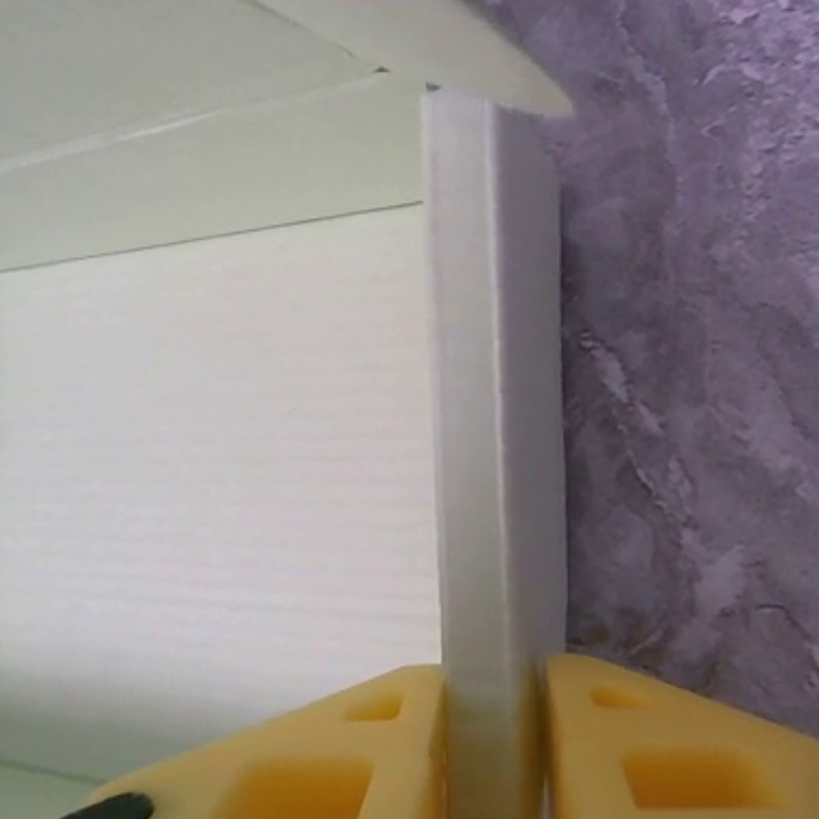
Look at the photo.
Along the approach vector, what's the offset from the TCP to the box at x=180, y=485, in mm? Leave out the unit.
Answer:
57
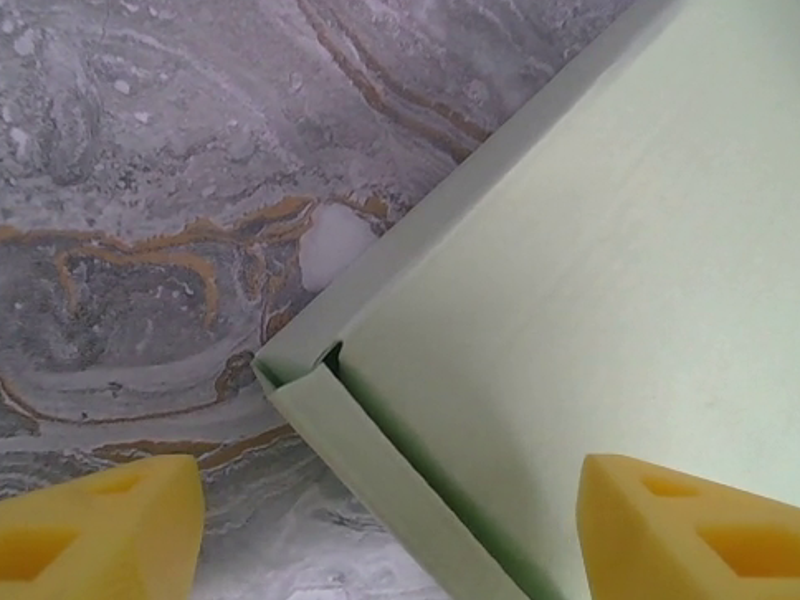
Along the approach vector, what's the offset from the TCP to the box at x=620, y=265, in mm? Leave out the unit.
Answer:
33
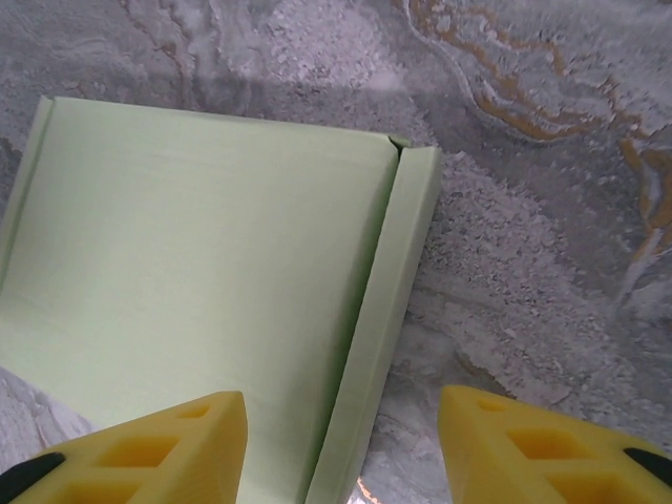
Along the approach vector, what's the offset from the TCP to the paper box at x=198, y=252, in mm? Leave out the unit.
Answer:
37
